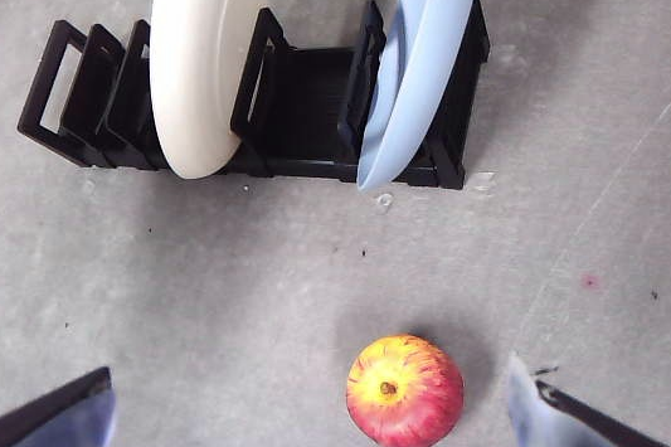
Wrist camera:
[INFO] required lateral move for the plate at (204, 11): left
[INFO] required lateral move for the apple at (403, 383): right
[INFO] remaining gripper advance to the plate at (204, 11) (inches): 10.0
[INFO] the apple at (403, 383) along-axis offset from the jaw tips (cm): 17.8
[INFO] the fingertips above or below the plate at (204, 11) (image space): below
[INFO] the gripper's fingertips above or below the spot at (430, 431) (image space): above
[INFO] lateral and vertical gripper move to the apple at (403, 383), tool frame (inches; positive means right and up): 2.1, -4.4
